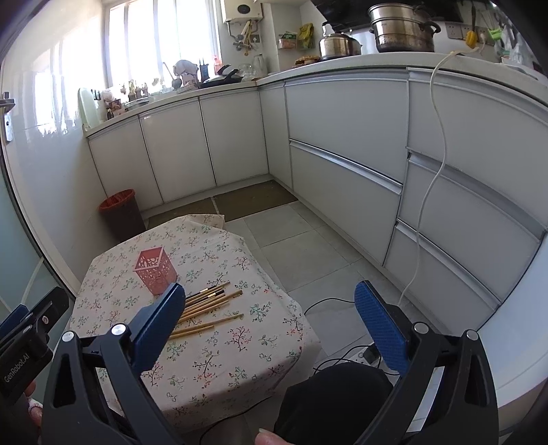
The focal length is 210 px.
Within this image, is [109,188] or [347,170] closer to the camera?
[347,170]

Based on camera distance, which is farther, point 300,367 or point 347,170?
point 347,170

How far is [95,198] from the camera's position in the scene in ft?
3.19

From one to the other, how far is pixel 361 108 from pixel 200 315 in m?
0.73

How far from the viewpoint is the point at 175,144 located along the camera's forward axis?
3.937ft

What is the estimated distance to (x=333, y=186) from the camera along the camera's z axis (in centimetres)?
86.3

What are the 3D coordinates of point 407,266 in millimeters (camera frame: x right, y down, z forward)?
(444, 131, 573)

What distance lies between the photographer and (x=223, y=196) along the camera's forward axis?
1.52 metres

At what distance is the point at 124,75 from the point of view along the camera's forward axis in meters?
1.19

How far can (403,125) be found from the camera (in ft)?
1.41

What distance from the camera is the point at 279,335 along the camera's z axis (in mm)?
374

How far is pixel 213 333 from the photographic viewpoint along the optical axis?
0.39 m

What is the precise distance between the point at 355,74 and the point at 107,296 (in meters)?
1.03

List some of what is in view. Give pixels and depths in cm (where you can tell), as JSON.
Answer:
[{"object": "chopsticks", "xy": [209, 308], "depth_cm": 43.8}, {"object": "dark knee", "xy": [336, 401]}, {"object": "pink holder", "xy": [156, 271], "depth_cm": 43.6}]

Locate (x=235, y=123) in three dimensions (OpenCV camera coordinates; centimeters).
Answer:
(-23.6, -69.2, 128.3)

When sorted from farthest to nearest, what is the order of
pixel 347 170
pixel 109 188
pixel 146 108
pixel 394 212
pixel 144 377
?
pixel 109 188, pixel 146 108, pixel 347 170, pixel 394 212, pixel 144 377

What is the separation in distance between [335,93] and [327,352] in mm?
875

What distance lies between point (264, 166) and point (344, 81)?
102.5 cm
